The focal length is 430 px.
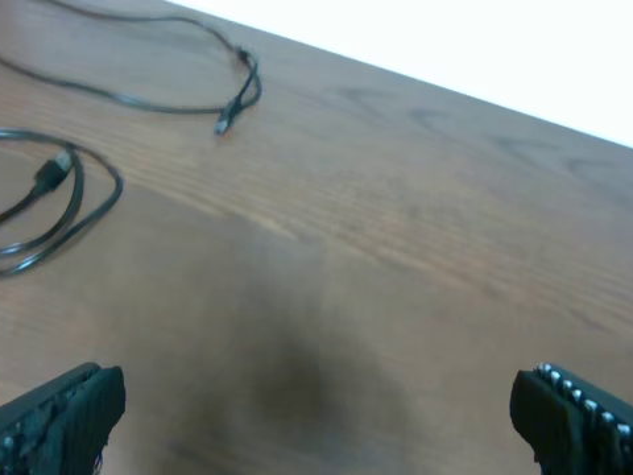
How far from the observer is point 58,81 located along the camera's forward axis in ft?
1.364

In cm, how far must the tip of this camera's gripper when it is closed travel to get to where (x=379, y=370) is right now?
20.2

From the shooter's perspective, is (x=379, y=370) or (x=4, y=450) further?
(x=379, y=370)

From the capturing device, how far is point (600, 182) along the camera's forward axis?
0.507 metres

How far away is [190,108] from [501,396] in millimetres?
376

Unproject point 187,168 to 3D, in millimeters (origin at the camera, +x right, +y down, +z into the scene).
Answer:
(-112, -60, 375)

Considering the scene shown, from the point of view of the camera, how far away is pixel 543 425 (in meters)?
0.081

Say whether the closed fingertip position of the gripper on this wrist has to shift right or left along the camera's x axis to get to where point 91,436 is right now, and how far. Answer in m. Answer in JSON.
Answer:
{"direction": "left", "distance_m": 0.043}

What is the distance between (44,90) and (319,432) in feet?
1.285

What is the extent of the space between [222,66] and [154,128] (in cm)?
14.2

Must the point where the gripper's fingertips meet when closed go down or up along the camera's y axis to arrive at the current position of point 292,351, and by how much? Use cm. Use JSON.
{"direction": "down", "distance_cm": 4.1}

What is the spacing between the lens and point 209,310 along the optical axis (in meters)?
0.288

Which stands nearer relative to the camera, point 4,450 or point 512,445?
point 4,450

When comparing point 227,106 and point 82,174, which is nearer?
point 82,174

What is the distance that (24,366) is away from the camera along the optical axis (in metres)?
0.241

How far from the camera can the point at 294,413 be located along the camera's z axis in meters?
0.255

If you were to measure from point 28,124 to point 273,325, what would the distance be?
281mm

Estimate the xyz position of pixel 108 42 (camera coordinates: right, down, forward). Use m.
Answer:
(-0.234, -0.219, 0.482)

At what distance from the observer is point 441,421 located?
27.0cm

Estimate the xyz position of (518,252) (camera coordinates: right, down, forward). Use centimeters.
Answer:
(18.7, 1.4, 39.3)

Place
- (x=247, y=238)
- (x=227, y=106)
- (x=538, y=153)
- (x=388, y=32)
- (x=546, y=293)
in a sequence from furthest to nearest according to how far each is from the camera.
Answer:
1. (x=388, y=32)
2. (x=538, y=153)
3. (x=227, y=106)
4. (x=546, y=293)
5. (x=247, y=238)

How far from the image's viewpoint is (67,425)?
0.073m

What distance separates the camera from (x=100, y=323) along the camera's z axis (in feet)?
0.874

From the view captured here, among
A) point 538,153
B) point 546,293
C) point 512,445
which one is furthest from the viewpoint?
point 538,153

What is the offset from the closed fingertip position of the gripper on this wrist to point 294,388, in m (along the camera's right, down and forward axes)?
(-0.014, 0.059, 0.170)

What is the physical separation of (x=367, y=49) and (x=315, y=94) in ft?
0.432

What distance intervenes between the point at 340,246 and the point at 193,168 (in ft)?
0.482
